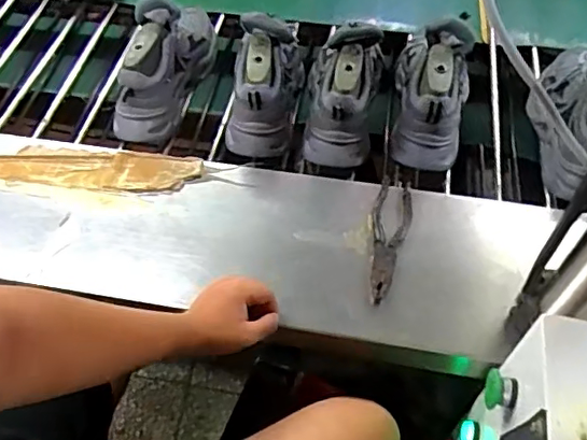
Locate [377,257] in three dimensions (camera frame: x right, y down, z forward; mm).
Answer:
(106, 48, 785)

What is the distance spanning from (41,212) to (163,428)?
2.511ft

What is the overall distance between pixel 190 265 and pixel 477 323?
1.177 feet

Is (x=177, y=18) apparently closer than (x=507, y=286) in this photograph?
No

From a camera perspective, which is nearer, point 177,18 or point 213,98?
point 177,18

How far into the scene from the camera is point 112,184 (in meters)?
0.842

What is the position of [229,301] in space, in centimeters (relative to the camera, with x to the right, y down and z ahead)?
(-7.1, 9.1, 67.3)

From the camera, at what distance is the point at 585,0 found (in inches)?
53.41

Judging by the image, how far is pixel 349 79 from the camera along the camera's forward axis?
85.5cm

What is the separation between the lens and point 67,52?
1599mm

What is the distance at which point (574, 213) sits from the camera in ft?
1.992

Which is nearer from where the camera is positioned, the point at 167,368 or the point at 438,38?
the point at 438,38

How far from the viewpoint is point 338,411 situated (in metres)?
0.703

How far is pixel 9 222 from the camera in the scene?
2.674ft

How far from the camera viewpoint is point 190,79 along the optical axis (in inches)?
39.34

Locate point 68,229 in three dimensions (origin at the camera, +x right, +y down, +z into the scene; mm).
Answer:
(-301, 13, 798)

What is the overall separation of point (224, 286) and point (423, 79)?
425mm

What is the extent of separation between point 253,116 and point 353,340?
0.358 m

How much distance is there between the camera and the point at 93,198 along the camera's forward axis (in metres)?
0.830

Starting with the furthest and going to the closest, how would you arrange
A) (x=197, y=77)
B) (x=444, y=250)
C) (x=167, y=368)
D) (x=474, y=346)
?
(x=167, y=368), (x=197, y=77), (x=444, y=250), (x=474, y=346)

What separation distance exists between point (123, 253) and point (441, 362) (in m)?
0.418

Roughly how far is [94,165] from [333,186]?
0.345 m

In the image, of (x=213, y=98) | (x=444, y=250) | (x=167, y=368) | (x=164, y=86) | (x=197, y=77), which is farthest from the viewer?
(x=213, y=98)
